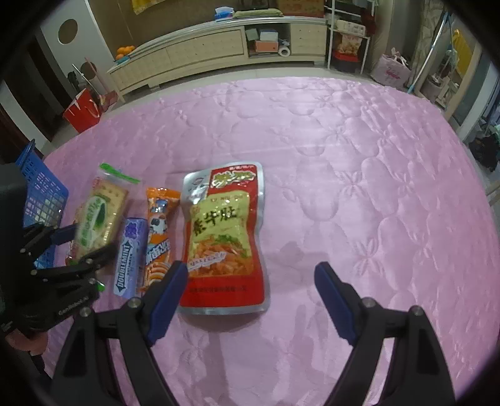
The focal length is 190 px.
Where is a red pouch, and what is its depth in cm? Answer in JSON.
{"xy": [225, 237], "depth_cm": 14.2}
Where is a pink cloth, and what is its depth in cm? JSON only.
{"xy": [344, 156], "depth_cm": 18.4}
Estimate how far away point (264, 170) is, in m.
0.188
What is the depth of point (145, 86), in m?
1.196
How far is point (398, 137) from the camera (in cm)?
18.8
